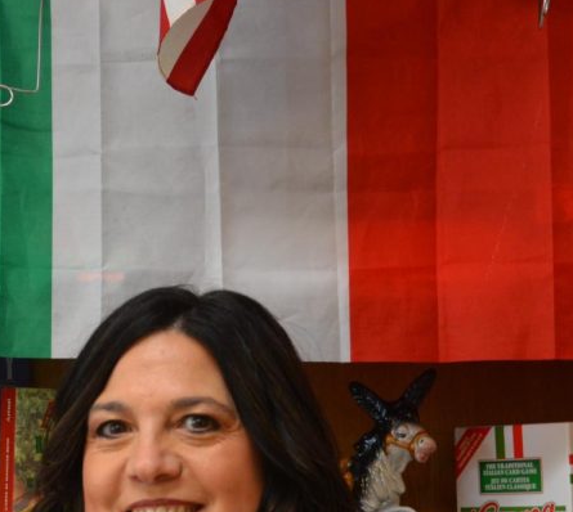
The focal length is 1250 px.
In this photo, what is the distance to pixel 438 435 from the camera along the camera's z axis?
195 cm

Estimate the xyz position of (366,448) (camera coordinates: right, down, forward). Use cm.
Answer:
(11, 27, 175)

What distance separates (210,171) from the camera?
5.42ft

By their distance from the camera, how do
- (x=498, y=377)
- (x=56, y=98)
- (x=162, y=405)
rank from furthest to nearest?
(x=498, y=377) > (x=56, y=98) > (x=162, y=405)

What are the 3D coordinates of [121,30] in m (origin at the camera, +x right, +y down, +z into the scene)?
(-0.22, -0.30, 1.67)

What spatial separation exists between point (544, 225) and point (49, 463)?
0.70 m

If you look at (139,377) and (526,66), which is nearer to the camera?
(139,377)

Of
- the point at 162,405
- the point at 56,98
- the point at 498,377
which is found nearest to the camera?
the point at 162,405

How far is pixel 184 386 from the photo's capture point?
141 centimetres

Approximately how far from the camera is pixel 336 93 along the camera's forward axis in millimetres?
1683

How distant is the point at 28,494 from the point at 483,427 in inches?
25.5

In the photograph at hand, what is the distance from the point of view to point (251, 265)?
1645 millimetres

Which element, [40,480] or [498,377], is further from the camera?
[498,377]

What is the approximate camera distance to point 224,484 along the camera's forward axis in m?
1.38

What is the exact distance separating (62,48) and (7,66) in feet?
0.25

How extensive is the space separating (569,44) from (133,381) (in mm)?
744

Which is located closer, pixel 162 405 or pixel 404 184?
pixel 162 405

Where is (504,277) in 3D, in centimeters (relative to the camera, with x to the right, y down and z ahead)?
(28, 3, 164)

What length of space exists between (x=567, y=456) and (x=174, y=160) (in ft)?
2.16

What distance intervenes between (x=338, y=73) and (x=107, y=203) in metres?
0.35

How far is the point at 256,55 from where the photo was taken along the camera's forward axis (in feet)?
5.53

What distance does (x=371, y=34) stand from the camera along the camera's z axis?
5.56ft

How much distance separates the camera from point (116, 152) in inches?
64.7
